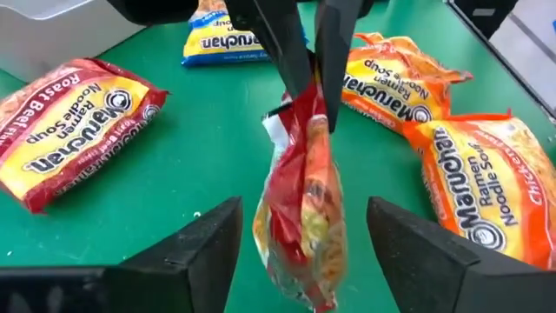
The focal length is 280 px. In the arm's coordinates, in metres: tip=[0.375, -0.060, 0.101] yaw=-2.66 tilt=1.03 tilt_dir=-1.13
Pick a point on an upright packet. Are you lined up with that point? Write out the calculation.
Upright packet: at (304, 205)
Spot straight below the gripper: (306, 208)
Error right in the picture ≈ -0.003 m
Error up in the picture ≈ -0.006 m
Picture right, in the arm's axes = (cos(yaw), sin(yaw)) = (cos(-2.66), sin(-2.66)) = (-0.886, -0.463)
Picture up, in the arm's axes = (-sin(yaw), cos(yaw)) = (0.463, -0.886)
Move = error right × picture right + error up × picture up = -0.003 × (-0.886, -0.463) + (-0.006) × (0.463, -0.886) = (0.000, 0.007) m
Goal = tip + move = (0.375, -0.060) + (0.000, 0.007) = (0.375, -0.053) m
Distance to move = √(0.000² + 0.007²) = 0.007 m
Lined up (within 0.02 m)? 0.007 < 0.02, so yes
